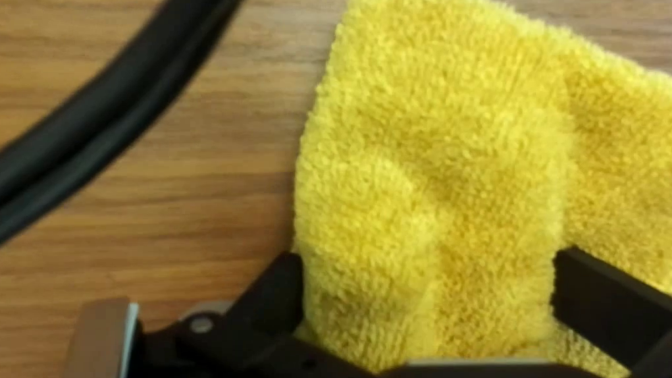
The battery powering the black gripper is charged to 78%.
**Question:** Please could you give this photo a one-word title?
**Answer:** Towel

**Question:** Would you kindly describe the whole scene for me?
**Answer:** A fluffy yellow towel lies on a brown wood-grain surface, filling much of the centre and right of the view. Black gripper parts reach in along the bottom and right edges. Dark, cable-like strands curve across the upper left corner.

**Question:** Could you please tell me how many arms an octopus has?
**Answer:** An octopus has eight arms.

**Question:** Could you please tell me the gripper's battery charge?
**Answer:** 78%

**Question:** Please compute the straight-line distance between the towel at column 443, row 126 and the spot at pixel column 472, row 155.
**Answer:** 1.2cm

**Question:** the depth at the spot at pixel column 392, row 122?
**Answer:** 14.3cm

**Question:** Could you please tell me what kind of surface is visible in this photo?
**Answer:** It is a brown surface with a wood-grain look.

